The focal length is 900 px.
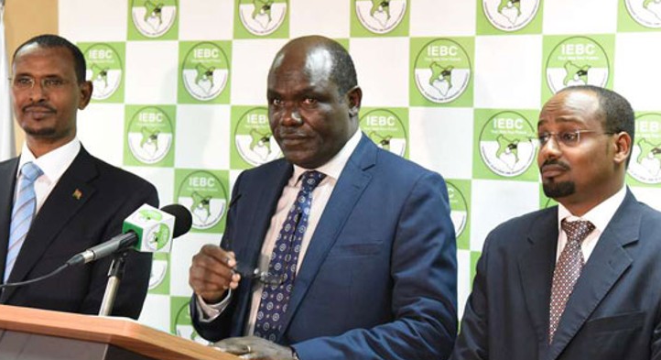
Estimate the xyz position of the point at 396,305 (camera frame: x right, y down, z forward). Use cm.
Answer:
(21, 40, 290)

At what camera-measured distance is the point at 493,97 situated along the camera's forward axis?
356 cm

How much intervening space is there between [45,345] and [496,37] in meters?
2.29

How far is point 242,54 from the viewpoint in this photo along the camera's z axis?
3.97 m

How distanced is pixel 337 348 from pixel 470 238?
3.50 feet

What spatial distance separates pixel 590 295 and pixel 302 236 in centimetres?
94

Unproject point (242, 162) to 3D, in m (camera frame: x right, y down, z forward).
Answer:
(-0.39, -0.08, 3.97)

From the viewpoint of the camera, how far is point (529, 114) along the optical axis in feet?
11.5

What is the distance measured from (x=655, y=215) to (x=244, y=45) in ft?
6.35

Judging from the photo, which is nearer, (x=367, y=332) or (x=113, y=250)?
(x=113, y=250)

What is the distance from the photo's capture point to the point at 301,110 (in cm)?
301

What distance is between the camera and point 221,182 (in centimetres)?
399

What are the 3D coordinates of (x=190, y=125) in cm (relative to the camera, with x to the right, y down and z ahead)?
(-63, -24, 404)

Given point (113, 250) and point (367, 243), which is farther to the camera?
point (367, 243)

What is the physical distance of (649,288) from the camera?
2.65m

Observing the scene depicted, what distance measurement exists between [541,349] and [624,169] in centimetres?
66

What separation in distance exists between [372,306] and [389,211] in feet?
1.04

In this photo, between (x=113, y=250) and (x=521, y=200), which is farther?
(x=521, y=200)

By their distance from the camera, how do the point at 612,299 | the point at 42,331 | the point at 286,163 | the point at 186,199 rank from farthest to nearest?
the point at 186,199 > the point at 286,163 > the point at 612,299 > the point at 42,331

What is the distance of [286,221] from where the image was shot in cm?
307

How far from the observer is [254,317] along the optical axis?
3.02 metres

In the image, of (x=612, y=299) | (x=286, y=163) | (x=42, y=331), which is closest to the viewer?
(x=42, y=331)

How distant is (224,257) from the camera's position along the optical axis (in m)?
2.76
